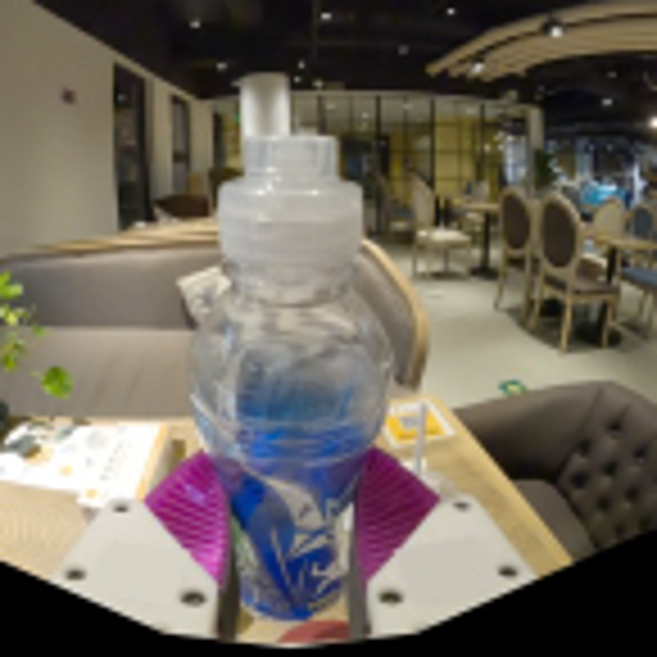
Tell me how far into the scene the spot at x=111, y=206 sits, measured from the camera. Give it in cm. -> 297.0cm
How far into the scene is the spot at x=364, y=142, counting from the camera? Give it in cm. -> 586.1cm
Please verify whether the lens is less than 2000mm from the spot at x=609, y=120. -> no
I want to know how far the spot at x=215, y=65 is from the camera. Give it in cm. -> 449.7cm
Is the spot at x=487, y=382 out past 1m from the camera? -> yes
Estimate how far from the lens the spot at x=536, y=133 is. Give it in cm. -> 560.4cm
